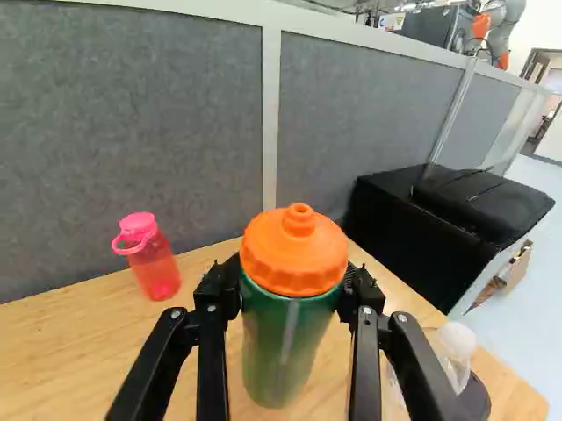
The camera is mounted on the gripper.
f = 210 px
Seen from the camera, which is farther off, the point at (486, 135) or the point at (78, 86)? Use a full sentence.
Answer:
Given the point at (486, 135) and the point at (78, 86), the farther one from the lens is the point at (486, 135).
How distant is the point at (78, 86) from the point at (74, 242)? (in meters) Reply in plain English.
Answer:
Straight-line distance, the point at (74, 242) to the point at (78, 86): 0.289 meters.
Find the distance between the point at (74, 242) and the camera. (in meters) Use a full sentence.
Answer:
The depth of the point at (74, 242) is 0.410 meters.
Between the point at (174, 82) and the point at (486, 135), how far is it? (in meters) Use a full sentence.
Answer:
The segment joining the point at (486, 135) and the point at (174, 82) has a length of 1.609 meters.
Give me the range from the camera to the point at (356, 364). (in meters) Use a full sentence.
Answer:
Along the camera's viewing axis, the point at (356, 364) is 0.095 meters out.
How far does the camera sit from the point at (333, 380)? (in meters) Use a full sentence.
Answer:
Relative to the camera, the point at (333, 380) sits at a depth of 0.316 meters.
Where along the depth axis is the point at (423, 199), counting from the camera? (in meters) Use a full sentence.
Answer:
From the lens, the point at (423, 199) is about 0.605 meters away.
Depth to the point at (174, 82), please. (in meters) Use a full sentence.
Answer:
Seen from the camera, the point at (174, 82) lies at a depth of 0.372 meters.
